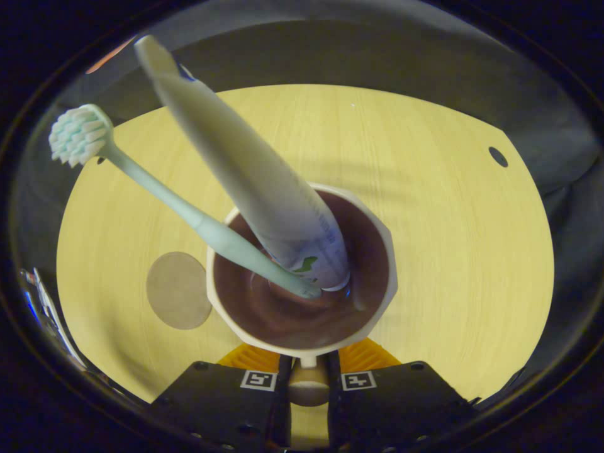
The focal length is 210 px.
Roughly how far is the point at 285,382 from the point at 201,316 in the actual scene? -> 144 mm
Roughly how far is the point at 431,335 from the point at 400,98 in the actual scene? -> 425 mm
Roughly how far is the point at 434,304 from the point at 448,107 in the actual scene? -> 439 mm
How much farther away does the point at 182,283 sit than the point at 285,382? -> 116 mm
